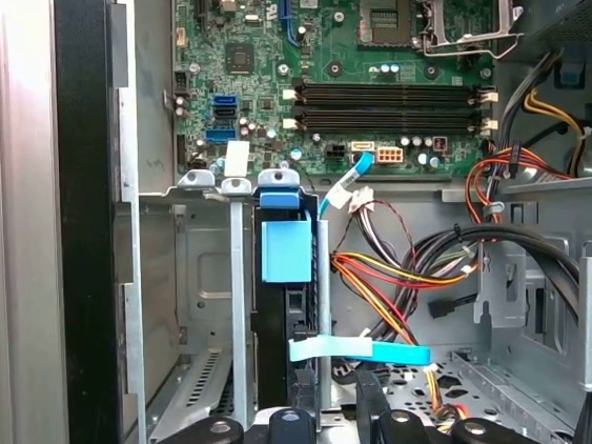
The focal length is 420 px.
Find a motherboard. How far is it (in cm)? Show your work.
Location: (303, 64)
Edges: (175, 73), (492, 73)
Apparent size = 492 − 175 = 317 px
Physical size ≈ 24.3 cm
Distance from the camera = focal length × physical size ÷ apparent size = 420 × 24.3 ÷ 317 = 32.2 cm
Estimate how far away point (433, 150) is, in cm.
32.5
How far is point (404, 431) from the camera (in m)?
0.105
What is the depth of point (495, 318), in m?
0.291
